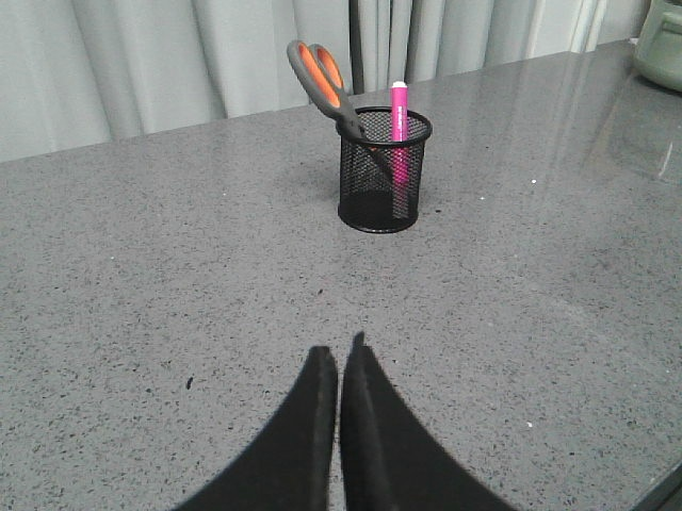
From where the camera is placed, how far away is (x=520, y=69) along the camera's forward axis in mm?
946

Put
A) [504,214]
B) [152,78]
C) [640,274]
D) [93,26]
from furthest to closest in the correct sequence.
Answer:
[152,78] > [93,26] > [504,214] > [640,274]

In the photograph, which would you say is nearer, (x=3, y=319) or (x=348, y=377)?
(x=348, y=377)

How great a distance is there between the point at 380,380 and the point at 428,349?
296mm

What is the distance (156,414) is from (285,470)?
29.4 cm

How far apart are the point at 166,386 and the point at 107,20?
456 mm

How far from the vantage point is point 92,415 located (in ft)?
1.075

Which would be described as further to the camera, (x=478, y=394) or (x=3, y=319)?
(x=3, y=319)

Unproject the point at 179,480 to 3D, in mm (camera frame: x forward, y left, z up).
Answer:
(294, 90, -137)

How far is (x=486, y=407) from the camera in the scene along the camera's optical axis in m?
0.340

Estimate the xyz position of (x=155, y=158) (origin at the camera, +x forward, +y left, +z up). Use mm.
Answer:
(624, 221, 90)

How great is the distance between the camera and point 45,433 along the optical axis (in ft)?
1.040

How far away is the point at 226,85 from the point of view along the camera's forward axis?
0.717 m

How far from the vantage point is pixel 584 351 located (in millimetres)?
382

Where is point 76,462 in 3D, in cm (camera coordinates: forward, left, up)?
(30.2, 15.1, -13.0)

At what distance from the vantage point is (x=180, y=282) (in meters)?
0.436

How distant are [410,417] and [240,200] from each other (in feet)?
1.590

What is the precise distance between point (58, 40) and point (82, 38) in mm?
33

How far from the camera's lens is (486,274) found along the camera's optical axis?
45.5 cm

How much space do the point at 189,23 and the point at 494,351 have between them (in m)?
0.523

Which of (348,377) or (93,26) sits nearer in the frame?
(348,377)

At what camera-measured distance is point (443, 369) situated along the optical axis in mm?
364

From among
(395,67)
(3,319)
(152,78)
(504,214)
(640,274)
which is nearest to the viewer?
(3,319)
